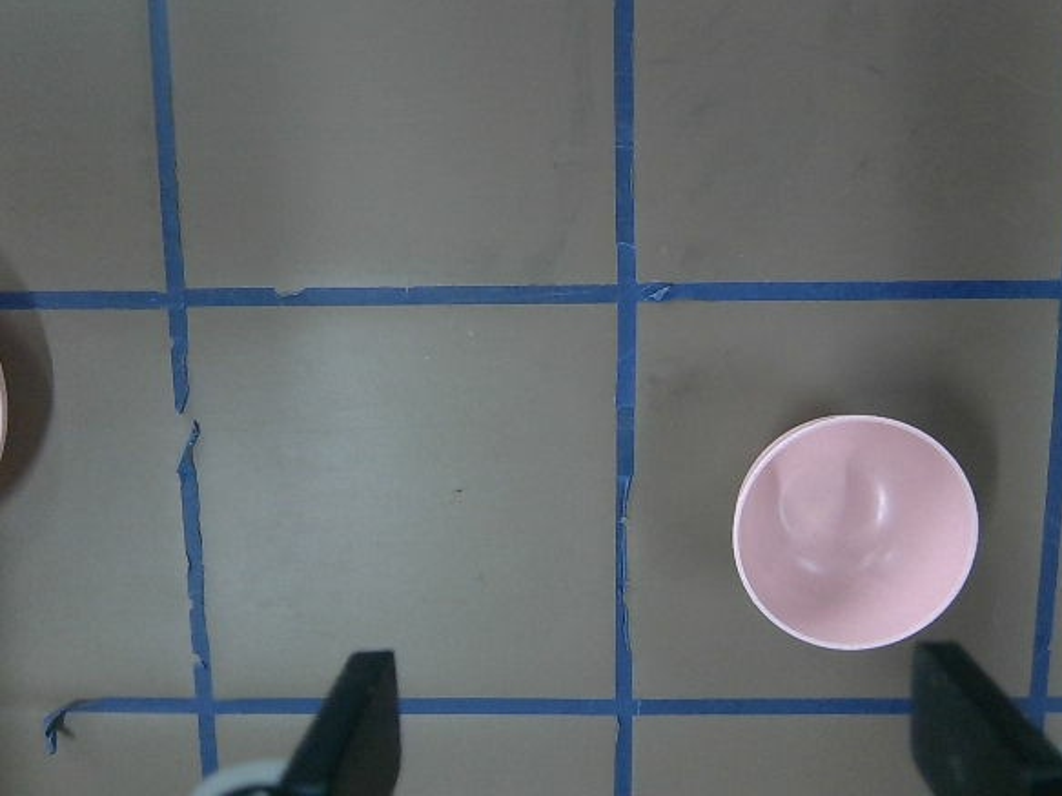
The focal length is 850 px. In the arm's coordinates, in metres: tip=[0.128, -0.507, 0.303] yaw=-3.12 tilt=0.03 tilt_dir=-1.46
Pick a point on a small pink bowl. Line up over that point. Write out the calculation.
Small pink bowl: pixel (857, 523)
Going straight down, the gripper lands at: (615, 425)
Gap right in the picture: about 0.132 m
Gap up in the picture: about -0.059 m
Picture right, in the arm's axes = (cos(yaw), sin(yaw)) = (cos(-3.12), sin(-3.12)) = (-1.000, -0.022)
Picture up, in the arm's axes = (-sin(yaw), cos(yaw)) = (0.022, -1.000)
Move = gap right * picture right + gap up * picture up = 0.132 * (-1.000, -0.022) + (-0.059) * (0.022, -1.000) = (-0.133, 0.056) m
New position = tip + move = (0.128, -0.507) + (-0.133, 0.056) = (-0.005, -0.451) m
Distance to move = sqrt((-0.133)^2 + 0.056^2) = 0.144 m
Lined up before the move (within 0.02 m)? 0.144 >= 0.02, so no
